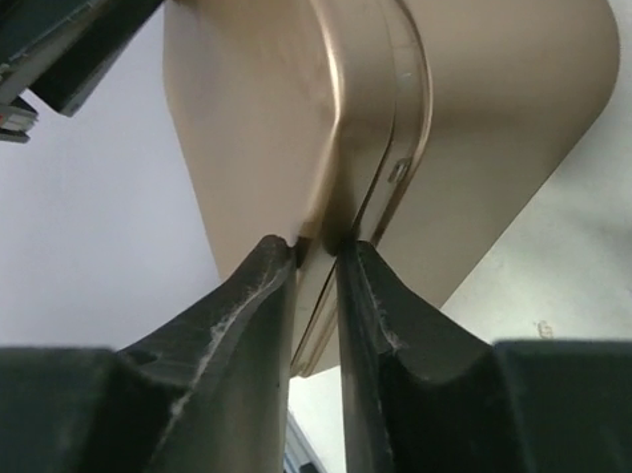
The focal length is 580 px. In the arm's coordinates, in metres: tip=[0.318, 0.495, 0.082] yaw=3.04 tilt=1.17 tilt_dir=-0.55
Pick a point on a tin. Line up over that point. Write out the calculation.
Tin: pixel (514, 33)
Where the gripper would land: (477, 207)
Offset right in the picture: about 0.021 m
Offset up in the picture: about 0.056 m
Picture right, in the arm's axes = (cos(yaw), sin(yaw)) = (cos(3.04), sin(3.04)) = (-0.995, 0.101)
Picture up, in the arm's axes = (-sin(yaw), cos(yaw)) = (-0.101, -0.995)
Move = offset right * picture right + offset up * picture up = 0.021 * (-0.995, 0.101) + 0.056 * (-0.101, -0.995) = (-0.027, -0.054) m
Target = tip + move = (0.318, 0.495) + (-0.027, -0.054) = (0.291, 0.441) m
Length of the move = sqrt((-0.027)^2 + (-0.054)^2) = 0.060 m
Already lined up (within 0.02 m)? 0.060 >= 0.02, so no
